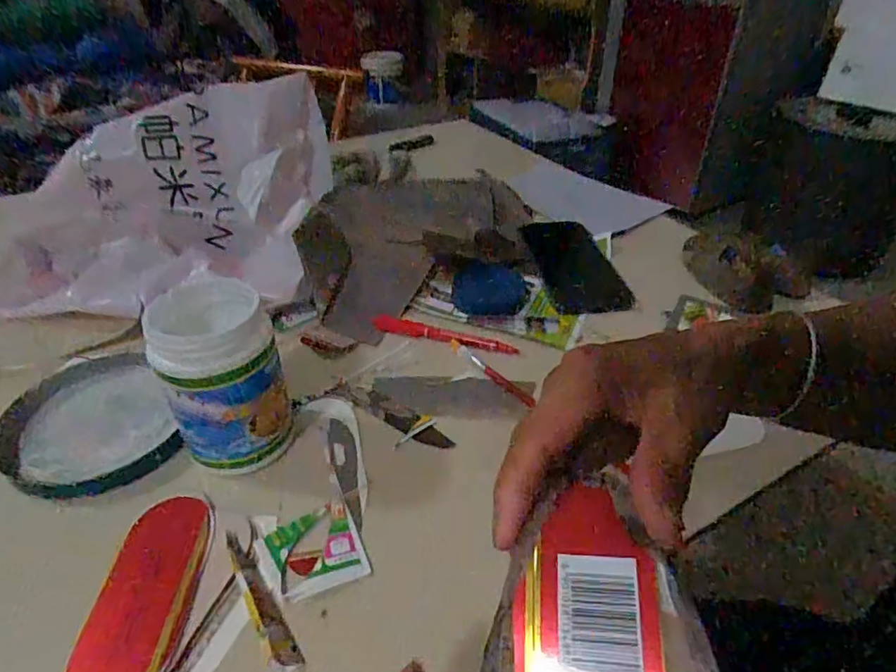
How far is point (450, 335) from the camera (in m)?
0.494
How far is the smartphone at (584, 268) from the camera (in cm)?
59.9
